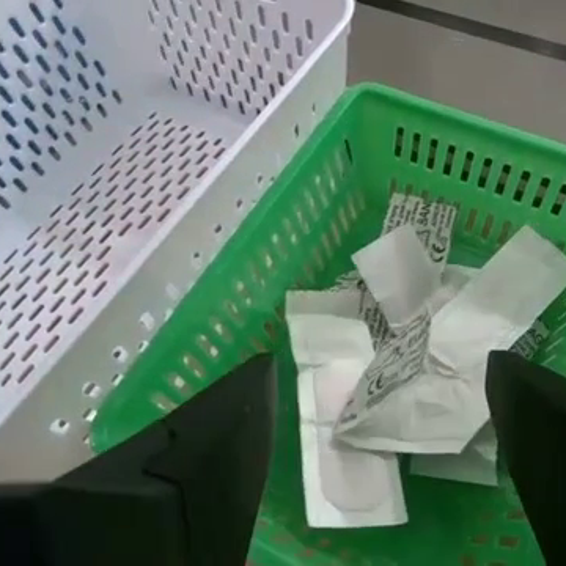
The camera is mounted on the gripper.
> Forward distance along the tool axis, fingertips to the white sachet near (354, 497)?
1.8 cm
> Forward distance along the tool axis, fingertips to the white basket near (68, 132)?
16.1 cm
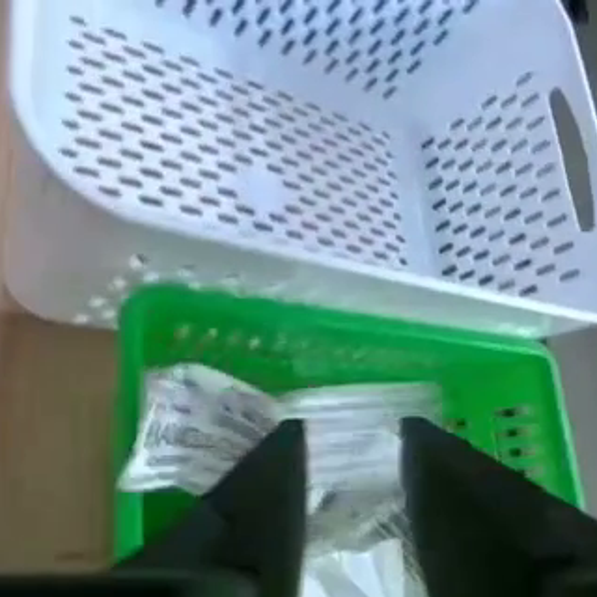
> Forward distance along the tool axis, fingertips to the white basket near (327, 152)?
17.6 cm
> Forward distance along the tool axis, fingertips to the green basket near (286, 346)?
6.1 cm
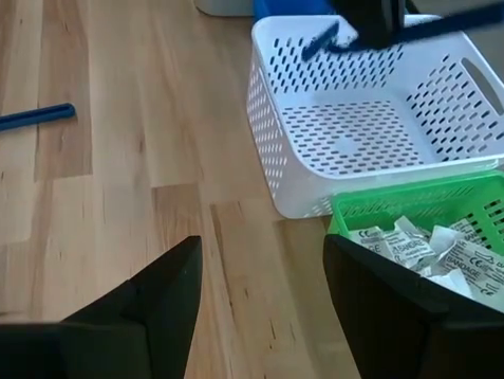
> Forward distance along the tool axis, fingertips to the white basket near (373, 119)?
25.3 cm
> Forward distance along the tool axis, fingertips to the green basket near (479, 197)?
15.9 cm
